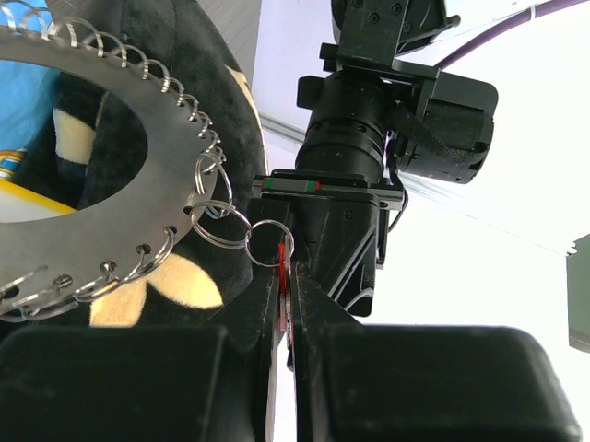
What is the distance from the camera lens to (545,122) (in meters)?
0.702

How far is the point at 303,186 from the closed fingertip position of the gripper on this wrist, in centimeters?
5.4

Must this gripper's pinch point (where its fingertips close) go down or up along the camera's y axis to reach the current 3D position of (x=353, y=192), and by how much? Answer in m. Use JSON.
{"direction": "up", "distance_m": 0.034}

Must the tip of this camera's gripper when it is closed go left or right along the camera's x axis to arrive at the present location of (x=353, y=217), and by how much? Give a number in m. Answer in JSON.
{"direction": "right", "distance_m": 0.032}

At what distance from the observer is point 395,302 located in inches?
32.45

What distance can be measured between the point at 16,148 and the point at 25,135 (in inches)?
0.49

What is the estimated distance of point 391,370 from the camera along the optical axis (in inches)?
1.26

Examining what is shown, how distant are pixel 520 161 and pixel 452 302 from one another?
1.152 feet

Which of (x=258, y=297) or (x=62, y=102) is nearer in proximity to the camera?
(x=258, y=297)

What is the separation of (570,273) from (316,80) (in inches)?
39.67

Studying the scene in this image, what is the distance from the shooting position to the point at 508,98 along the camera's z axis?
0.689 m

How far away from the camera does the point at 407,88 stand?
251 mm

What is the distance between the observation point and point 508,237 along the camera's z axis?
922mm

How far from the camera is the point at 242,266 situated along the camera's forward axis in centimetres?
34.0

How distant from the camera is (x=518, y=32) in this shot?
589 mm

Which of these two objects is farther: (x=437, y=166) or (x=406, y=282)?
(x=406, y=282)

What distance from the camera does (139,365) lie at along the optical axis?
0.032 metres

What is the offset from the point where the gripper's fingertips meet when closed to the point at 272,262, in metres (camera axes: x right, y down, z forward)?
(-0.006, -0.001, 0.016)

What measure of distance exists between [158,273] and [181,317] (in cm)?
4.2

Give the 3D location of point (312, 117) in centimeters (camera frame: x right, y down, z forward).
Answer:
(1.6, -7.4, 24.9)

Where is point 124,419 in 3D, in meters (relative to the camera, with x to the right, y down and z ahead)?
(-0.014, 0.016, 0.030)

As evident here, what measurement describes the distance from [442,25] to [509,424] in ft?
0.791

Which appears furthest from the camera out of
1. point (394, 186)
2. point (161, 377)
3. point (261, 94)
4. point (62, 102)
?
point (261, 94)

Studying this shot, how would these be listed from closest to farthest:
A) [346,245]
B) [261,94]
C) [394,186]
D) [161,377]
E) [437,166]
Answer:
[161,377] → [346,245] → [394,186] → [437,166] → [261,94]

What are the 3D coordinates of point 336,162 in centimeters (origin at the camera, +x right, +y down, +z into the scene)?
(2.7, -3.7, 21.4)

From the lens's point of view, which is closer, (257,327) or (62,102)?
(257,327)
